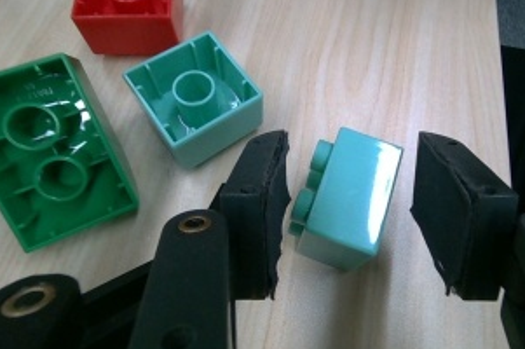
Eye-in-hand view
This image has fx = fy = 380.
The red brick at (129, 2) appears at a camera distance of 0.131 m.
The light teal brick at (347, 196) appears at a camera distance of 0.100 m.
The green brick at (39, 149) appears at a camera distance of 0.104 m.
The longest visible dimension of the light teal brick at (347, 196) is 0.040 m.
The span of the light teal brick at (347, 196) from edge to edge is 0.024 m.
